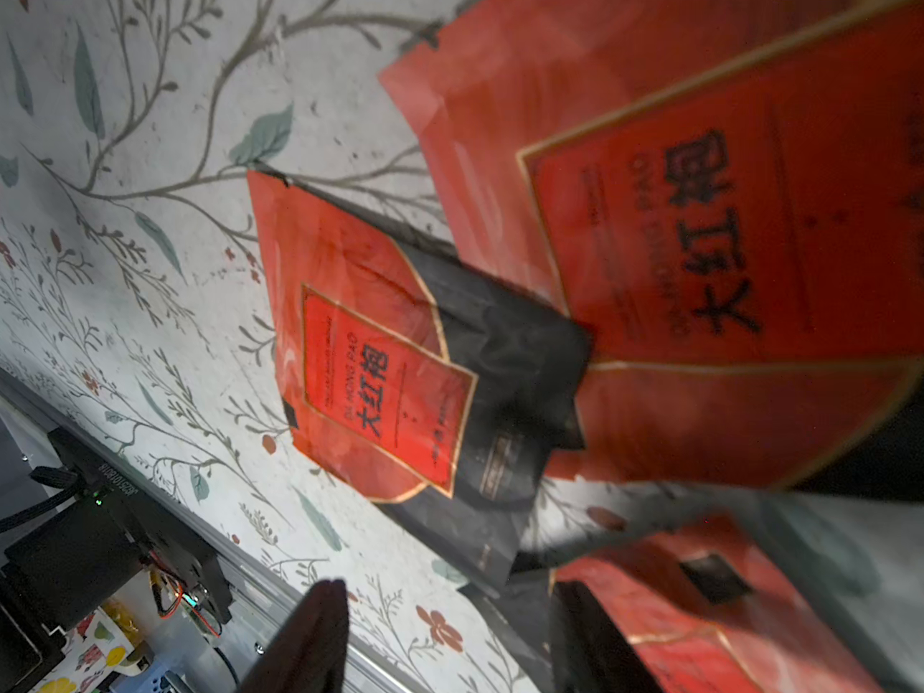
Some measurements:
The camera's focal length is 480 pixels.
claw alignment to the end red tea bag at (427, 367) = left: 0.2 inches; up: 1.3 inches
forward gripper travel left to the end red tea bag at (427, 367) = 1.2 inches
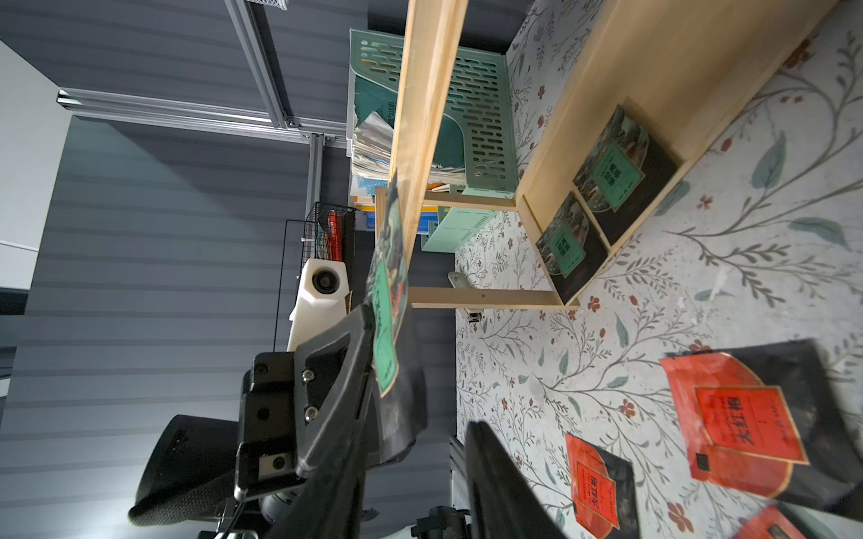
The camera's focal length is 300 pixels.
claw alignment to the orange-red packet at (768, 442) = right: 8.4 inches; down: 3.4 inches
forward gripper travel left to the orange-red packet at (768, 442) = 2.3 inches
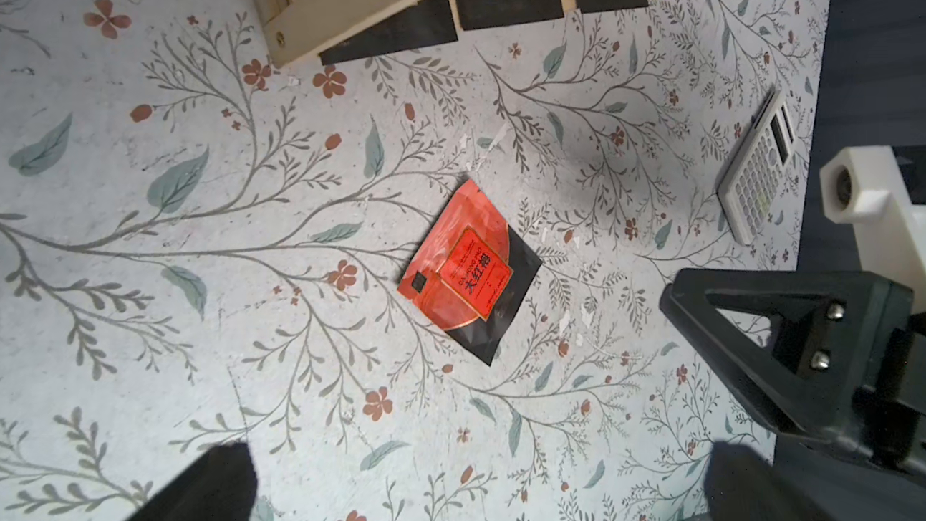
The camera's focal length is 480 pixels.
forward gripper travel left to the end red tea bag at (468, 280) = 7.3 inches
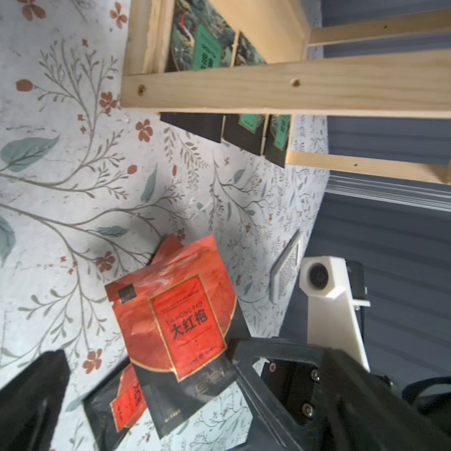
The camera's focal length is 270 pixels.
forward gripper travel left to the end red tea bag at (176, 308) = 2.8 inches
